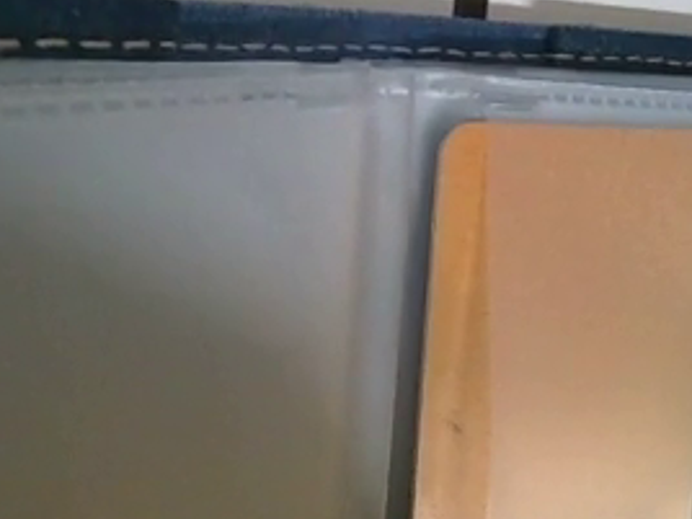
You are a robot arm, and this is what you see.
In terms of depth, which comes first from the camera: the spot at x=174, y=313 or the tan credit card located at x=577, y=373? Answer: the spot at x=174, y=313
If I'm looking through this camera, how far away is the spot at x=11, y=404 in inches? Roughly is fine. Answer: 3 inches
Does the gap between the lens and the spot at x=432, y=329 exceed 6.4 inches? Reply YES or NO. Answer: NO
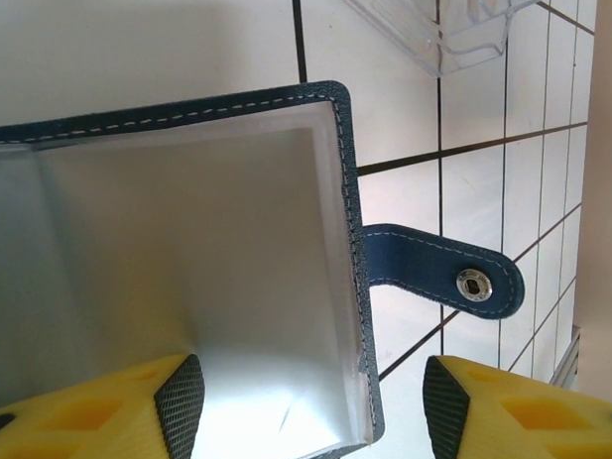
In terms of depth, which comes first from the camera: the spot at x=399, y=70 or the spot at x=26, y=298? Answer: the spot at x=26, y=298
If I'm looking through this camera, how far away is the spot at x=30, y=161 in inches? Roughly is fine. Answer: 3 inches
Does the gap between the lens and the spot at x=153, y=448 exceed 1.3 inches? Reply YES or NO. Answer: YES
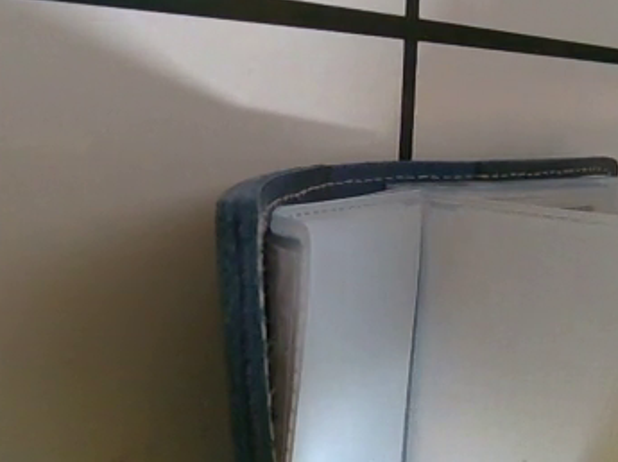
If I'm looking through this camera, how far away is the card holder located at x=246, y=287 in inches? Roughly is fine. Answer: 3 inches
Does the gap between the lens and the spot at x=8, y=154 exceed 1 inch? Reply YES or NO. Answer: YES
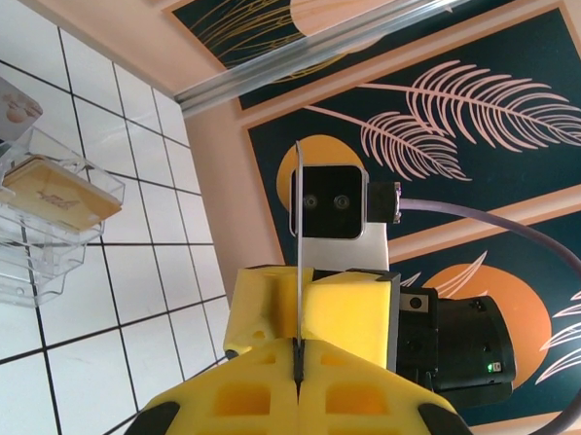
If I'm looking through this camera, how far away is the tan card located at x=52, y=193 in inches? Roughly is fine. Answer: 12 inches
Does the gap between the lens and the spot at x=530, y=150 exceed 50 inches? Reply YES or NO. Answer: NO
